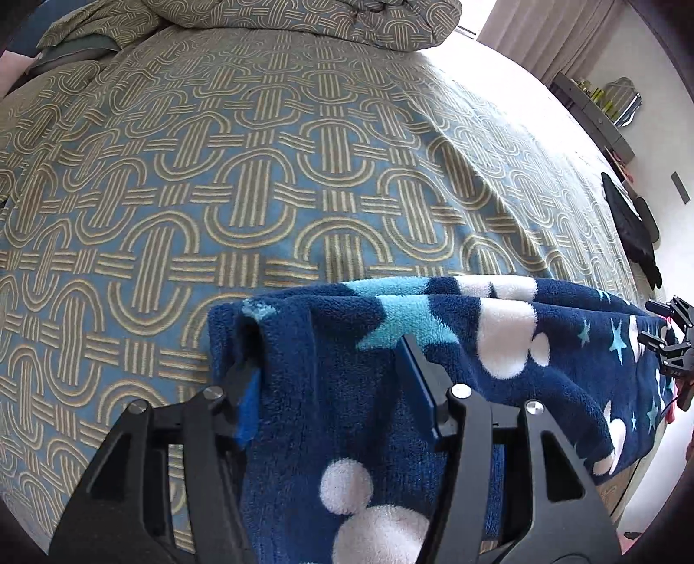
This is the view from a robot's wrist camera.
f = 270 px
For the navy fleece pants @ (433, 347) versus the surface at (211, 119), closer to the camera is the navy fleece pants @ (433, 347).
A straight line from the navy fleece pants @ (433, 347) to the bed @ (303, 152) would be 16 centimeters long.
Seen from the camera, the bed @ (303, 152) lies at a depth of 19 centimeters.
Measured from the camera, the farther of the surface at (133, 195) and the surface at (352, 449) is the surface at (133, 195).
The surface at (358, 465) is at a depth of 11 centimeters.
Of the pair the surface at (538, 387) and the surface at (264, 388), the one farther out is the surface at (538, 387).
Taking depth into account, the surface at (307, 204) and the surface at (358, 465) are 16 centimeters apart.
